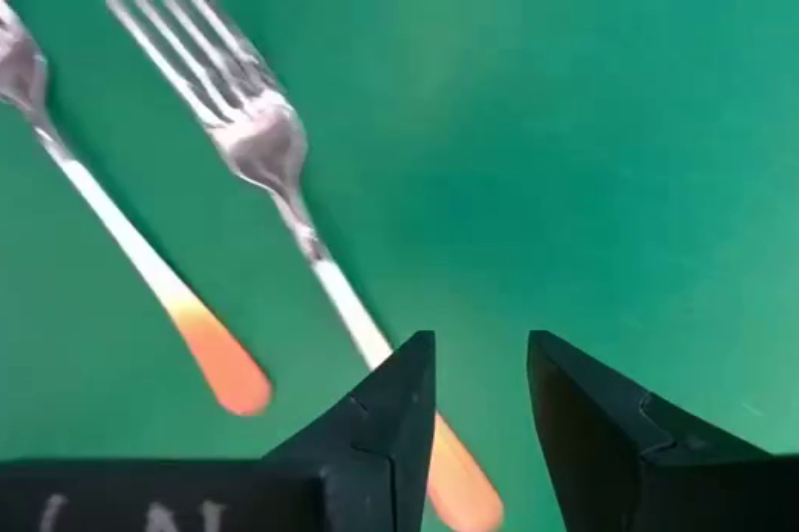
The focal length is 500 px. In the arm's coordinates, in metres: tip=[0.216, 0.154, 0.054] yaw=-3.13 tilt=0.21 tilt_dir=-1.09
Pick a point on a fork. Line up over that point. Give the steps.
Fork: pixel (0, 54)
Going straight down, the gripper lands at: (495, 302)
Error right in the image: about -0.150 m
Error up in the image: about 0.077 m
Image right, in the arm's axes = (cos(yaw), sin(yaw)) = (cos(-3.13), sin(-3.13)) = (-1.000, -0.012)
Image up, in the arm's axes = (-sin(yaw), cos(yaw)) = (0.012, -1.000)
Move = error right * image right + error up * image up = -0.150 * (-1.000, -0.012) + 0.077 * (0.012, -1.000) = (0.151, -0.075) m
Target = tip + move = (0.216, 0.154) + (0.151, -0.075) = (0.367, 0.079) m
Length of the move = sqrt(0.151^2 + (-0.075)^2) = 0.169 m
Lined up already (within 0.02 m)? 0.169 >= 0.02, so no
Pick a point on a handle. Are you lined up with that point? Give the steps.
Handle: pixel (239, 382)
Going straight down, the gripper lands at: (495, 302)
Error right in the image: about -0.087 m
Error up in the image: about -0.029 m
Image right, in the arm's axes = (cos(yaw), sin(yaw)) = (cos(-3.13), sin(-3.13)) = (-1.000, -0.012)
Image up, in the arm's axes = (-sin(yaw), cos(yaw)) = (0.012, -1.000)
Move = error right * image right + error up * image up = -0.087 * (-1.000, -0.012) + (-0.029) * (0.012, -1.000) = (0.087, 0.030) m
Target = tip + move = (0.216, 0.154) + (0.087, 0.030) = (0.303, 0.184) m
Length of the move = sqrt(0.087^2 + 0.030^2) = 0.092 m
Lined up (within 0.02 m)? 0.092 >= 0.02, so no
